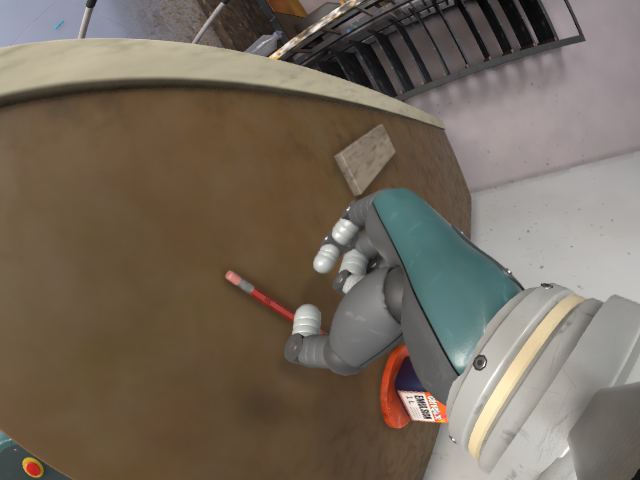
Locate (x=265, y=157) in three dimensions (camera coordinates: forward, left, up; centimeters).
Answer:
(25.7, 5.1, 7.8)

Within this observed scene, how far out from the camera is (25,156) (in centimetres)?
9.7

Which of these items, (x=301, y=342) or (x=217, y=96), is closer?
(x=301, y=342)

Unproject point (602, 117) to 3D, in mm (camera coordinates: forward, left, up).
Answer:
(821, -1427, 619)

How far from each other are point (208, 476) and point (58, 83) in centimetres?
28.8

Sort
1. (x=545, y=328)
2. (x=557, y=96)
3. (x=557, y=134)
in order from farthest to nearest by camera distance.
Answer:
(x=557, y=134) > (x=557, y=96) > (x=545, y=328)

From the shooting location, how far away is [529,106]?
1031 mm

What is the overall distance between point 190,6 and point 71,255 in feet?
5.046

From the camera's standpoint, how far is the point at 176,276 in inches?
6.75

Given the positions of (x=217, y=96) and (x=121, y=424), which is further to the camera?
(x=217, y=96)

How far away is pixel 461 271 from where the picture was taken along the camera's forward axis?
0.076 meters

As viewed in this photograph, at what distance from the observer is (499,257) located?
88.5 centimetres

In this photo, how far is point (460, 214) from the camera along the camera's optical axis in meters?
0.977

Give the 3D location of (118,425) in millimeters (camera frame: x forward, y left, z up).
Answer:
(114, 121, -111)

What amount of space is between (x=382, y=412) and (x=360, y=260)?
272 mm

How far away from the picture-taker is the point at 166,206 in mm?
174

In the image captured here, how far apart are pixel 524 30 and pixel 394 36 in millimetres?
670

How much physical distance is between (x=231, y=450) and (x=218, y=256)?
151mm

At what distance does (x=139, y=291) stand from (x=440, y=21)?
157.0 cm

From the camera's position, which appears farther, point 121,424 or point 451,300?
point 121,424

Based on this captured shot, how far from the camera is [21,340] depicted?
0.274 feet

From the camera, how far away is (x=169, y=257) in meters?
0.170

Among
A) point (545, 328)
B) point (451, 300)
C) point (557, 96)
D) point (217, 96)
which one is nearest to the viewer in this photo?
point (545, 328)
